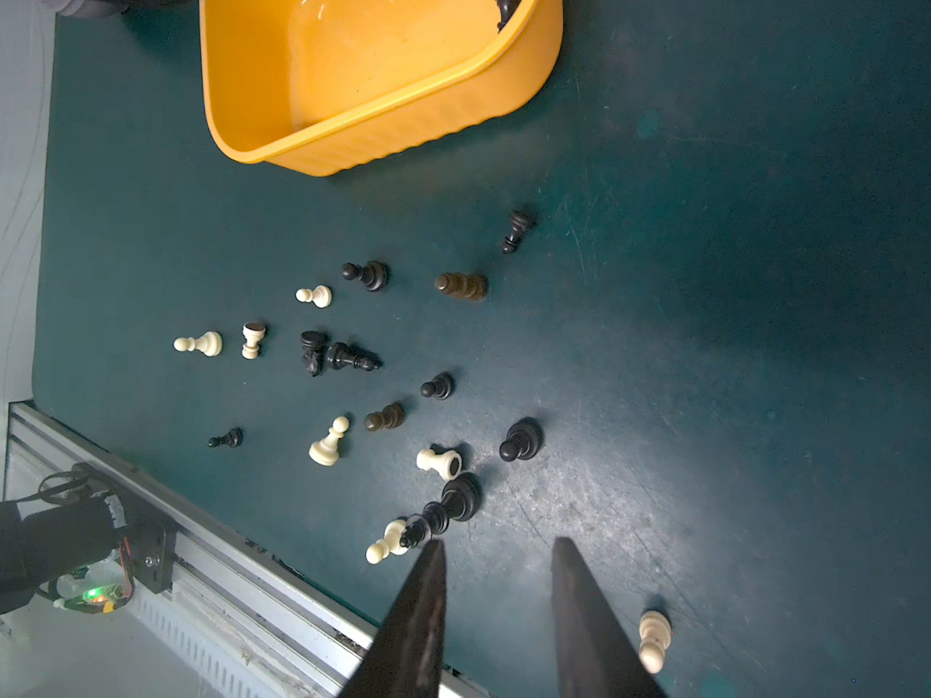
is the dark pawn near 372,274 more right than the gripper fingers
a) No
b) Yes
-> a) No
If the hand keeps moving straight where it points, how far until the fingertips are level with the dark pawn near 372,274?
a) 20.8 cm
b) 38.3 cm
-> a) 20.8 cm
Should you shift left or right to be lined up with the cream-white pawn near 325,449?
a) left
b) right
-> a) left
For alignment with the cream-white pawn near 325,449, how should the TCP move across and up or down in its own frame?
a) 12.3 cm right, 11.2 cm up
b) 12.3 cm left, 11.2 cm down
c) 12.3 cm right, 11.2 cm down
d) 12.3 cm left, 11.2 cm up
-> b) 12.3 cm left, 11.2 cm down
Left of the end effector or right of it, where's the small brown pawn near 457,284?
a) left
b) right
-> a) left
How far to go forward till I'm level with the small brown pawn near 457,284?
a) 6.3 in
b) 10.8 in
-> a) 6.3 in
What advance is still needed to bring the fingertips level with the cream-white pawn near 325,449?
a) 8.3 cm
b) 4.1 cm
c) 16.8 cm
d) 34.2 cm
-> c) 16.8 cm
